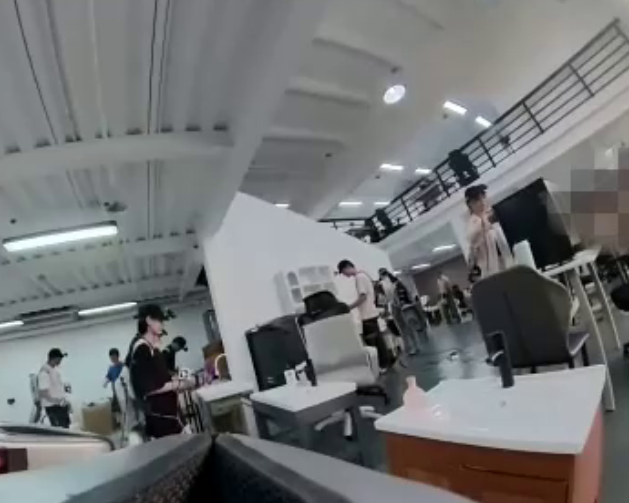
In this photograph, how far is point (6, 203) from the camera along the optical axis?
151.1 centimetres

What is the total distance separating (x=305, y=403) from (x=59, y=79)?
244.5cm

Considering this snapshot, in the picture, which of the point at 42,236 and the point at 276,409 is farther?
the point at 42,236

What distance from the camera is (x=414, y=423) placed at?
0.768 m

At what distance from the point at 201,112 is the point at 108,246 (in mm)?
2407

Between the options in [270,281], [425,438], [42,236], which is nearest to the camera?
[425,438]

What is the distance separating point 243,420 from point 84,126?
3037mm

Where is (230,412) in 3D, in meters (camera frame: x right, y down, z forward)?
(-0.760, 1.625, 2.380)

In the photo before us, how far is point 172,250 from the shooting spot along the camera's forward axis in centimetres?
359.6

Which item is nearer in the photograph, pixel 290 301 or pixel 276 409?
pixel 276 409

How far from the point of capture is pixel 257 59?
5.365ft

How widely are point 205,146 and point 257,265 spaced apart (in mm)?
2461

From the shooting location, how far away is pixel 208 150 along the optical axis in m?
2.143

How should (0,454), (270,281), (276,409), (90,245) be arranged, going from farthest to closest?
1. (270,281)
2. (90,245)
3. (276,409)
4. (0,454)

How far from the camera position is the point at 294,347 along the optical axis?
287.3cm

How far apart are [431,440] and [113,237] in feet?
12.467

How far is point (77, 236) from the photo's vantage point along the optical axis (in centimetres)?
202.8

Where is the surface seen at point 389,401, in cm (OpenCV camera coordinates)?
(76.3, 133.8, 241.4)

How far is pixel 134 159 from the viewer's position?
181.9 cm

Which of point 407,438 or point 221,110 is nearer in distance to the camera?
point 407,438

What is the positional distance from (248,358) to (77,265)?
2.767 m

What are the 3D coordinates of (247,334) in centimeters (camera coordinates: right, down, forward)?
(-78.0, 99.9, 316.0)

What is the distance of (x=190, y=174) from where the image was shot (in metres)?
2.602
